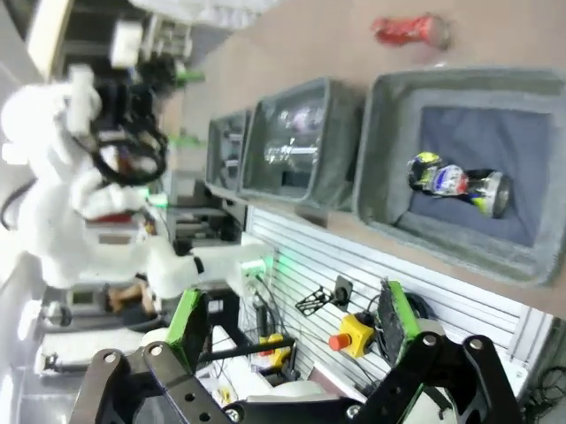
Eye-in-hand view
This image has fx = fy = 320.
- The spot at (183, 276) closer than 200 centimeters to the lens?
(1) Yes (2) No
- (1)
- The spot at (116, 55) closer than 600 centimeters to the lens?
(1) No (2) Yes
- (2)
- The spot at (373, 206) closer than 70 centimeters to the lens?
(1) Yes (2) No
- (1)
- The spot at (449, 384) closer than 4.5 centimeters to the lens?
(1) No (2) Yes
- (1)
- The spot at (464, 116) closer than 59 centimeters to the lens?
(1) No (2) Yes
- (2)
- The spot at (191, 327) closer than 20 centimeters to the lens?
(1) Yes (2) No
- (1)
